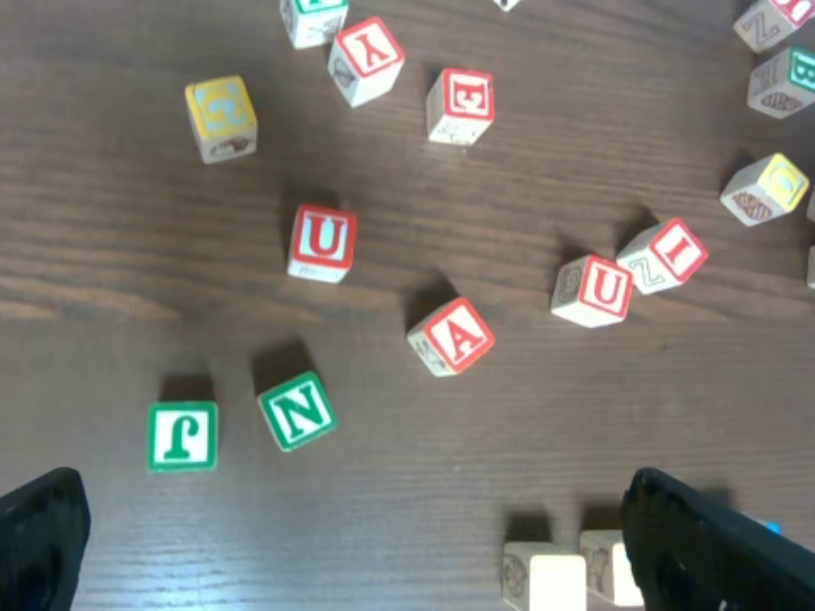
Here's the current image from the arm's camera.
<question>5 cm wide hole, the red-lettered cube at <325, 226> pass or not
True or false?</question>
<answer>True.</answer>
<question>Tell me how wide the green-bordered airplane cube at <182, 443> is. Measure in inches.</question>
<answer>1.2 in.</answer>
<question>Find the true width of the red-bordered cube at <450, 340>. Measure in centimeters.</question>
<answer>3.7 cm.</answer>
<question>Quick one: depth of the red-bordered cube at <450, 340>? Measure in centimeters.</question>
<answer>28.4 cm.</answer>
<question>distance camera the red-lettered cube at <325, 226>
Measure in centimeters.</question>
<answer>28.2 cm.</answer>
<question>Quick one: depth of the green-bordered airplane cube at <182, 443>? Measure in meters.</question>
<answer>0.251 m.</answer>
